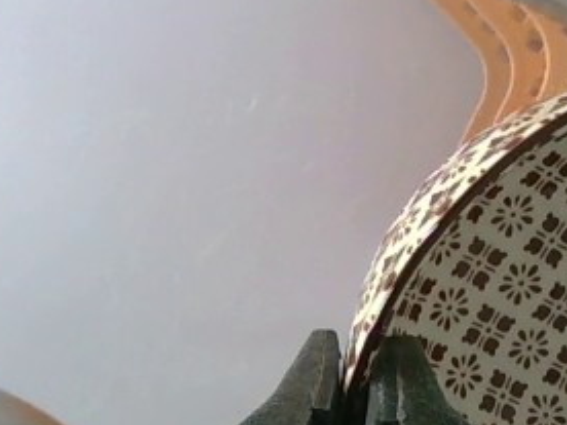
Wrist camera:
Question: What's the distance to the spot at (489, 308) from the camera position, in inches? Just the number.
Answer: 6.5

Question: Looking at this photo, what's the depth of the spot at (358, 247), in inches? Just the number.
Answer: 27.0

Question: The spot at (475, 313) — depth, in inches? Just the number.
Answer: 6.5

Question: In this picture, how far from the camera is the spot at (278, 105), in inches? Just the number.
Answer: 26.6

Question: Distance, the spot at (329, 226) to the spot at (489, 308), in inches? Just the number.
Answer: 20.4

Question: In the actual world, the spot at (358, 247) is how far from the spot at (278, 105), in inches? Just the number.
Answer: 5.3

